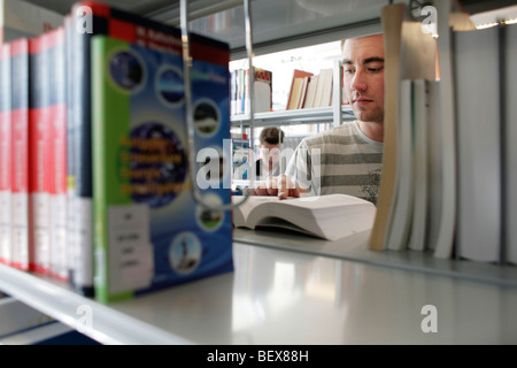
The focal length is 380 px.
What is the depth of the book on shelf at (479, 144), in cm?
51.7
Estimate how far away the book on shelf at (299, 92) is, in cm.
308.4
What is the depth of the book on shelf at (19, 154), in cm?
48.4
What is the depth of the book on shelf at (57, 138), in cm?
43.3
